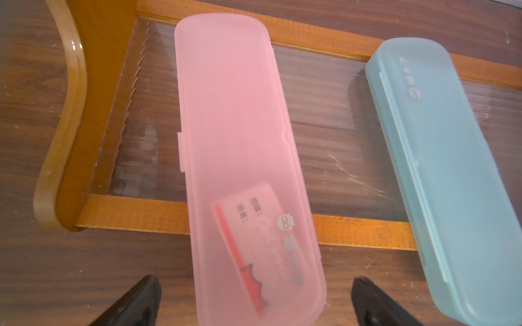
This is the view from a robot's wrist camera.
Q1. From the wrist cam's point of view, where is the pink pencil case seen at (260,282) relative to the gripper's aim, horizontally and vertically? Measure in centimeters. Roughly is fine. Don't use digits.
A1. Zero centimetres to the left and one centimetre down.

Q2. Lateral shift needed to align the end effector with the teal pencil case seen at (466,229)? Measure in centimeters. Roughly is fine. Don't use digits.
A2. Fifteen centimetres to the right.

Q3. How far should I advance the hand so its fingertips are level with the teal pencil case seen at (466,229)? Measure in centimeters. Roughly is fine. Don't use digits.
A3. Four centimetres.

